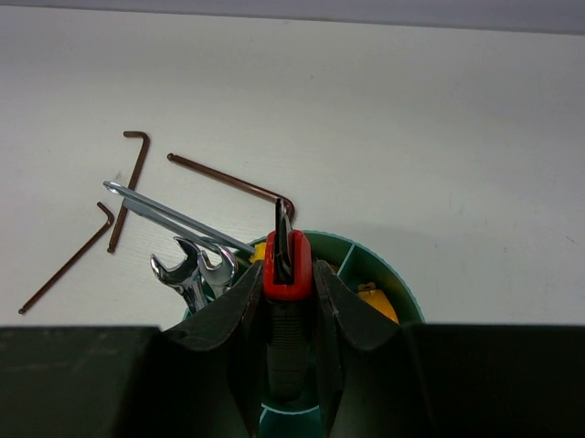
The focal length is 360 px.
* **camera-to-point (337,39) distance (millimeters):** 428
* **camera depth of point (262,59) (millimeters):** 433
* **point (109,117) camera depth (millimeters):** 431
